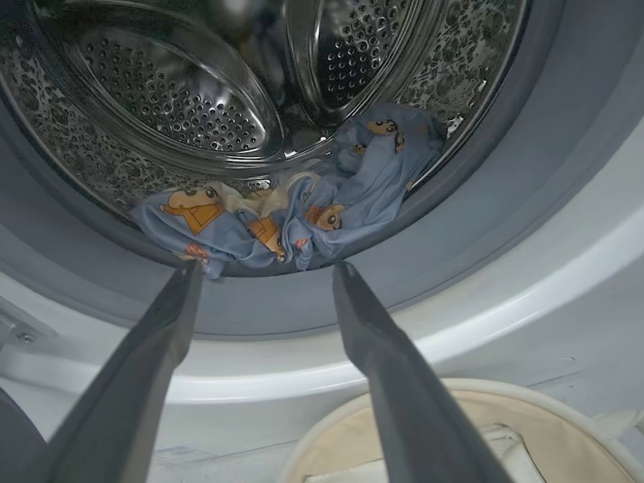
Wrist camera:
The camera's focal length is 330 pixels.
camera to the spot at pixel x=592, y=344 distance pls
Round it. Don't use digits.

Thirty-two centimetres

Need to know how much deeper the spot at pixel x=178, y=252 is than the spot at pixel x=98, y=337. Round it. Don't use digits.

Four centimetres

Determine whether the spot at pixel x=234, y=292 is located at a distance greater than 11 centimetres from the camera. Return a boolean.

True

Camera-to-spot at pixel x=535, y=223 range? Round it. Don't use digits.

Twenty centimetres

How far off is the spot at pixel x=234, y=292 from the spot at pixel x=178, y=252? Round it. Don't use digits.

Six centimetres

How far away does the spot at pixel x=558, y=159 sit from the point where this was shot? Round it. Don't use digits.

Eighteen centimetres

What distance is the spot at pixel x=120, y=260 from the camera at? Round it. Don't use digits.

Twenty-one centimetres

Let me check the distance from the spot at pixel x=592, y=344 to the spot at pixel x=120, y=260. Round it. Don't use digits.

Forty centimetres

